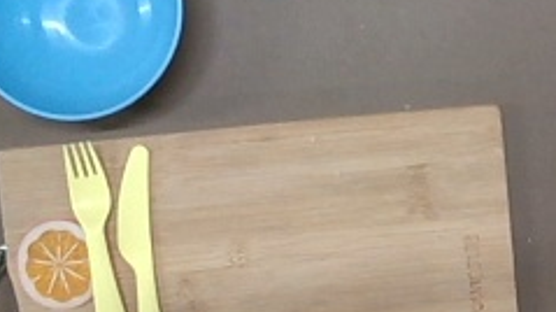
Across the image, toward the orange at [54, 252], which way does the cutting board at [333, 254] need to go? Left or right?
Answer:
left
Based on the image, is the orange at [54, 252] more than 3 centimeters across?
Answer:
yes
